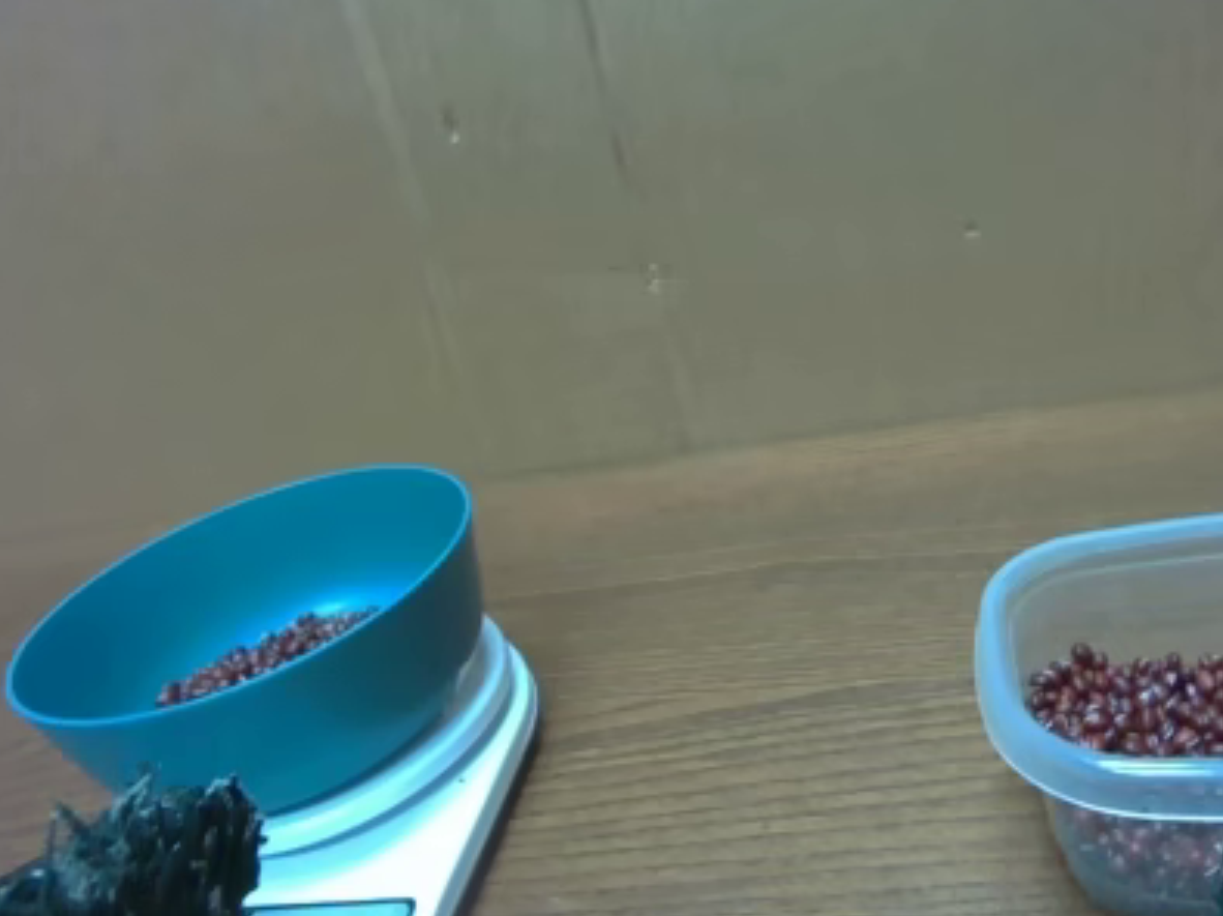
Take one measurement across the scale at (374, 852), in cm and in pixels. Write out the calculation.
Real span ≈ 6.6 cm
Edges: (301, 804), (475, 878)
Apparent span = √((475 − 301)² + (878 − 804)²) = 189 px
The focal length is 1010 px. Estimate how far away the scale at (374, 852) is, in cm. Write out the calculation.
Distance from the camera = focal length × real span ÷ apparent span = 1010 × 6.6 ÷ 189 = 35.3 cm
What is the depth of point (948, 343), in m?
0.605
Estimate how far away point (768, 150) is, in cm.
57.2
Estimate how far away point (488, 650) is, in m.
0.408
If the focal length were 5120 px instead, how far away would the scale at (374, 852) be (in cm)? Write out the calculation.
Distance from the camera = focal length × real span ÷ apparent span = 5120 × 6.6 ÷ 189 = 178.8 cm
